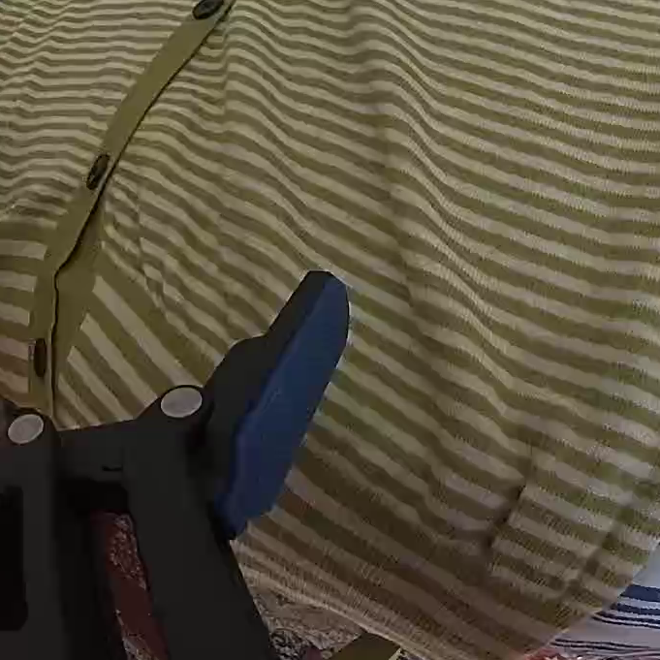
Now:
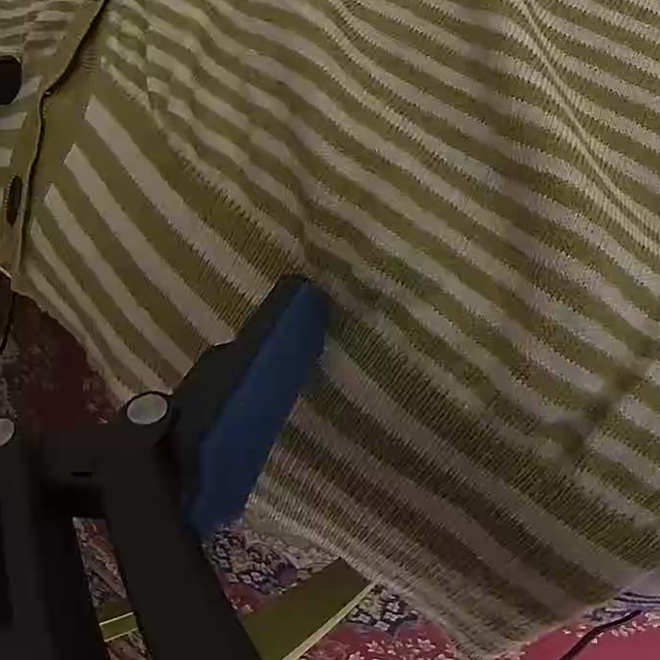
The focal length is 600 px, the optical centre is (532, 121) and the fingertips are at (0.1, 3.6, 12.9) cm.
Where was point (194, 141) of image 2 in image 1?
[185, 317]
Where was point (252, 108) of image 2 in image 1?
[227, 293]
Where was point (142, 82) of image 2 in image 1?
[140, 268]
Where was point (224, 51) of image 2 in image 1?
[203, 243]
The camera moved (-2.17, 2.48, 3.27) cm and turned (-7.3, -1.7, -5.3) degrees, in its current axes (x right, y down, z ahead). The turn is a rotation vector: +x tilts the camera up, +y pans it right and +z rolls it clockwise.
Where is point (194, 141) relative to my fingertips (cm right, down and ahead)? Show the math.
Match in image 1: (185, 317)
Lens distortion: too large to triangulate
Depth: about 12.4 cm
Right of the camera: about -7.9 cm
Down from the camera: about 0.5 cm
Offset = (right, down, depth) - fingertips = (-7.9, 0.5, 12.4) - (0.1, 3.6, 12.9) = (-8.0, -3.1, -0.5) cm
Between the fingers? no
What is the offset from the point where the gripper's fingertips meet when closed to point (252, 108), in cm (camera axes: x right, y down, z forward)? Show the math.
Match in image 1: (227, 293)
Lens distortion: too large to triangulate
Depth: about 12.5 cm
Right of the camera: about -6.3 cm
Down from the camera: about -0.3 cm
Offset = (right, down, depth) - fingertips = (-6.3, -0.3, 12.5) - (0.1, 3.6, 12.9) = (-6.4, -3.9, -0.4) cm
Between the fingers? no
